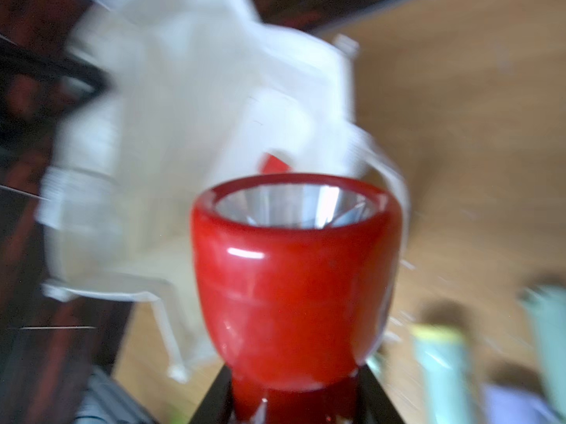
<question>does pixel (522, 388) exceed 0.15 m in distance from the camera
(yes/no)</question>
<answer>Yes</answer>
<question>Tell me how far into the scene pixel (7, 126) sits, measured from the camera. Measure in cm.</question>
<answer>Roughly 16.2 cm</answer>
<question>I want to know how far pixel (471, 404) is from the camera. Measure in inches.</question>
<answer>Roughly 8.6 in</answer>
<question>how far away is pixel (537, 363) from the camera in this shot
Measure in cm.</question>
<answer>Roughly 22.2 cm</answer>
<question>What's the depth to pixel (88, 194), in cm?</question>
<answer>Roughly 20.8 cm</answer>
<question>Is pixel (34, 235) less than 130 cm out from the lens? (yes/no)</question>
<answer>Yes</answer>
